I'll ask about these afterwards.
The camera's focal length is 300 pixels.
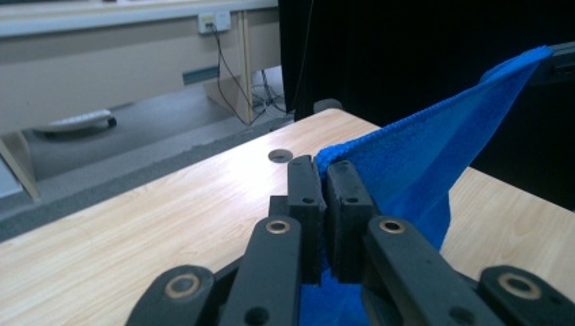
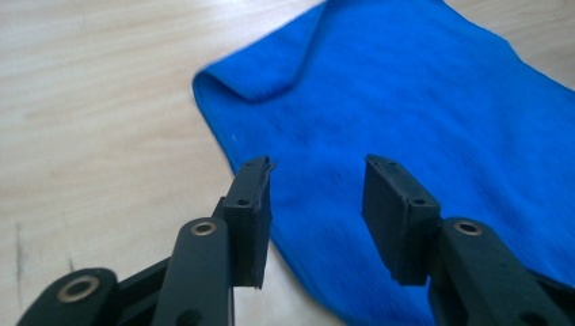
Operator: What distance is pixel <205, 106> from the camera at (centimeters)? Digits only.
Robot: 21
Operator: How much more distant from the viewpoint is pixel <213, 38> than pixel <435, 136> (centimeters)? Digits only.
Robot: 5
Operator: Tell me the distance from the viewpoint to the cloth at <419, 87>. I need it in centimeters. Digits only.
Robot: 24
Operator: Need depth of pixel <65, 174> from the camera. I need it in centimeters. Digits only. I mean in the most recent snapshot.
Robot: 17
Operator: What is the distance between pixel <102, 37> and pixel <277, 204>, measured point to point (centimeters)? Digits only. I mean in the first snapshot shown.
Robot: 146
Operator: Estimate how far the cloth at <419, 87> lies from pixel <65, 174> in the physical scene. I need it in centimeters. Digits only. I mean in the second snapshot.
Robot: 26
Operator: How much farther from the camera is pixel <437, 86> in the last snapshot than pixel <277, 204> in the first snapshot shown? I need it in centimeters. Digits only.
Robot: 15
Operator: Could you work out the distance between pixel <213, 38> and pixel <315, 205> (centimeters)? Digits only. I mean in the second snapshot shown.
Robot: 18
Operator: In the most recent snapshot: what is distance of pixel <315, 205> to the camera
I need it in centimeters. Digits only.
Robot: 17
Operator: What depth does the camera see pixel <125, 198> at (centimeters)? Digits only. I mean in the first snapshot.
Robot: 48
